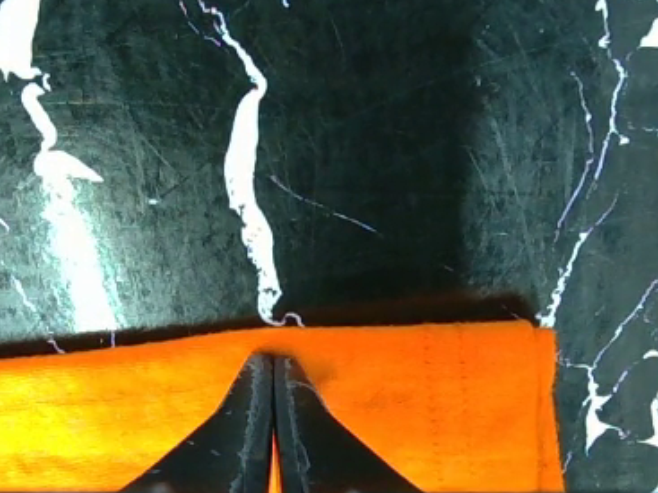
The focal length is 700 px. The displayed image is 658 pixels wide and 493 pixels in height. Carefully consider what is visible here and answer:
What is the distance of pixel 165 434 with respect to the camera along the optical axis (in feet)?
0.487

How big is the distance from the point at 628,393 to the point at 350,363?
6.2cm

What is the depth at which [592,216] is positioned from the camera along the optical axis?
0.468ft

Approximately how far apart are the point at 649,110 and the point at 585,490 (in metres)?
0.085

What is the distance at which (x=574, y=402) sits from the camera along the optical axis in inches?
6.11

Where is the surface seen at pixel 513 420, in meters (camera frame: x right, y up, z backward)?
(0.038, -0.036, -0.146)

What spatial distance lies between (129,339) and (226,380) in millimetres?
23

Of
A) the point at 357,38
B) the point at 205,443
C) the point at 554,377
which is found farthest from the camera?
the point at 554,377

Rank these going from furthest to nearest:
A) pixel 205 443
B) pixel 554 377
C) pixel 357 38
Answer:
pixel 554 377, pixel 357 38, pixel 205 443

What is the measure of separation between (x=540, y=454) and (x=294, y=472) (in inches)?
3.18

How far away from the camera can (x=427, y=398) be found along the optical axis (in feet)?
0.476

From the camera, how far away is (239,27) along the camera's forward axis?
131mm

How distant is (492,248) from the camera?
0.145 metres

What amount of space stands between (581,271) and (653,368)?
0.028 metres

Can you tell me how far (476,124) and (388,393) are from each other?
5.6cm

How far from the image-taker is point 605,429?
15.7cm

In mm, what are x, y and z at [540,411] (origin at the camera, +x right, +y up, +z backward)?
(44, -34, -147)

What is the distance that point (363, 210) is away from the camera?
0.465ft

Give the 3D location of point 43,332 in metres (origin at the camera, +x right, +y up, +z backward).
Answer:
(-0.062, -0.019, -0.149)

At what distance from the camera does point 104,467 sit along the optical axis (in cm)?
15.0

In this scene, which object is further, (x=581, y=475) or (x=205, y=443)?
(x=581, y=475)

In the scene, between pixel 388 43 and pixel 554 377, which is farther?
pixel 554 377
